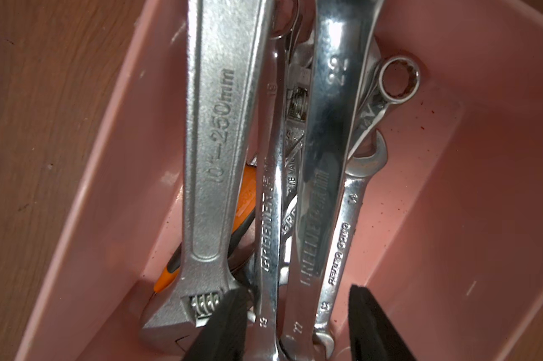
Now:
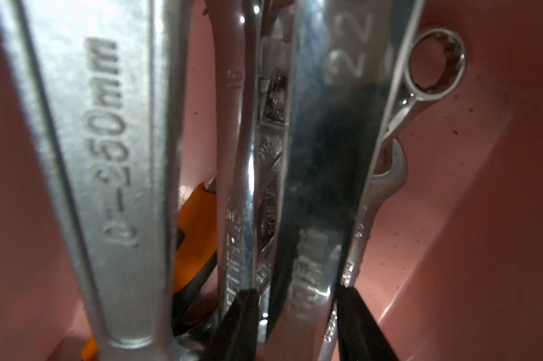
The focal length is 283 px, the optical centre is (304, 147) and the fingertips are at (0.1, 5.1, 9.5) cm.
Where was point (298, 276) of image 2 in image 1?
[311, 202]
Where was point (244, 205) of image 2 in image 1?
[274, 172]
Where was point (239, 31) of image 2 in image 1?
[273, 61]
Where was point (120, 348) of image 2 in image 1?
[197, 261]
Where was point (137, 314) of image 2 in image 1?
[212, 234]
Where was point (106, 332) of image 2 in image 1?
[191, 247]
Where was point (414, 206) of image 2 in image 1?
[394, 182]
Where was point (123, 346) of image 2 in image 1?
[199, 260]
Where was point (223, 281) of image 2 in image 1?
[259, 228]
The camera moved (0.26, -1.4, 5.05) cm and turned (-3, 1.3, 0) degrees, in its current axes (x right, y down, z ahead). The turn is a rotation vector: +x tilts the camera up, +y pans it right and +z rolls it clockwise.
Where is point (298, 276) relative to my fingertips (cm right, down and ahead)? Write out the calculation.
Same point in image 1: (311, 202)
Lens distortion: small
Without the rotation = (311, 202) rotated by (3, -1.3, 0) degrees = (305, 187)
Parallax in y = 187 - 276 = -89 px
Pixels from centre = 187 - 147 = 40 px
Depth = (focal length * move down - pixels from centre * move ahead) / parallax = (283 * (-1.4) - 40 * 5.05) / (-89) = (-396.2 - 202) / (-89) = -598.2 / (-89) = 6.7 cm
Right of the camera ~ -0.2 cm
Down from the camera ~ 2.9 cm
From the fingertips = (right, down, depth) - fingertips = (-0.2, 2.9, 6.7) - (0.1, 5.1, 9.5) = (-0.3, -2.2, -2.8) cm
Between the fingers? no
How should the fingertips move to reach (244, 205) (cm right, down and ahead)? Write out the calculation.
Same point in image 1: (274, 172)
Lens distortion: small
Without the rotation = (274, 172) rotated by (3, -1.3, 0) degrees = (268, 157)
Parallax in y = 157 - 205 = -48 px
Pixels from centre = 157 - 147 = 10 px
Depth = (focal length * move down - pixels from centre * move ahead) / parallax = (283 * (-1.4) - 10 * 5.05) / (-48) = (-396.2 - 50.5) / (-48) = -446.7 / (-48) = 9.3 cm
Right of the camera = (x - centre x) * depth / focal length = (244 - 304) * 9.3 / 283 = -2.0 cm
Down from the camera = (y - centre y) * depth / focal length = (205 - 147) * 9.3 / 283 = 1.9 cm
From the fingertips = (right, down, depth) - fingertips = (-2.0, 1.9, 9.3) - (0.1, 5.1, 9.5) = (-2.1, -3.2, -0.2) cm
Between the fingers? no
